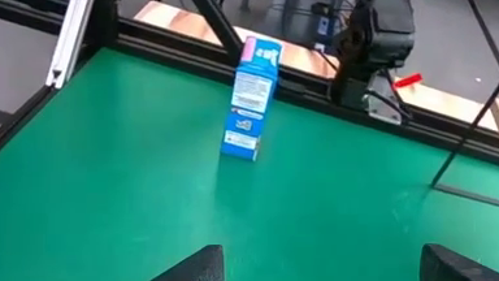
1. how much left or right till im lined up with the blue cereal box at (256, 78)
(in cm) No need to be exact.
Probably 5 cm left.
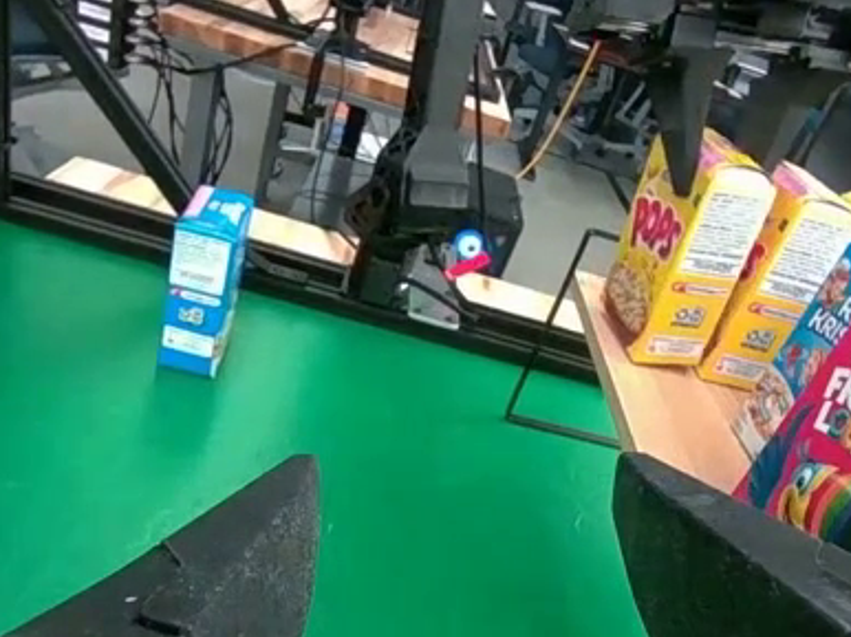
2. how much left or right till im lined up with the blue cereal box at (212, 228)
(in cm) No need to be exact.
Probably 15 cm left.
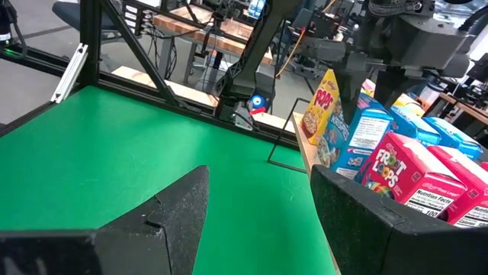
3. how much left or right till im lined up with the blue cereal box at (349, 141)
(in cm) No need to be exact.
Probably 13 cm right.
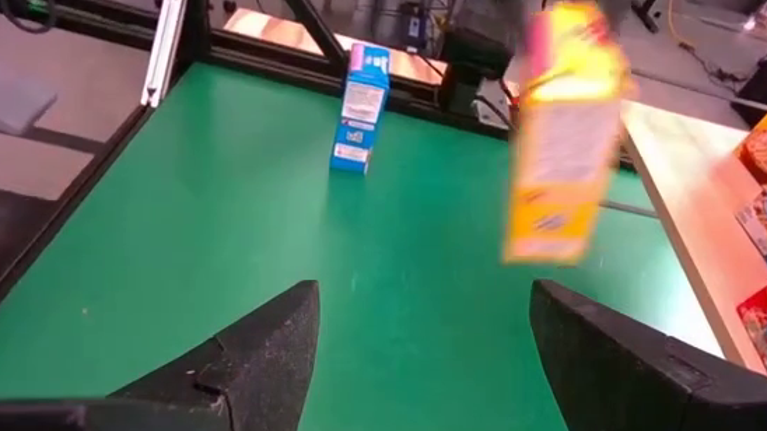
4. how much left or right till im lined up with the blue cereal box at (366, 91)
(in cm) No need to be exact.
Probably 4 cm left.
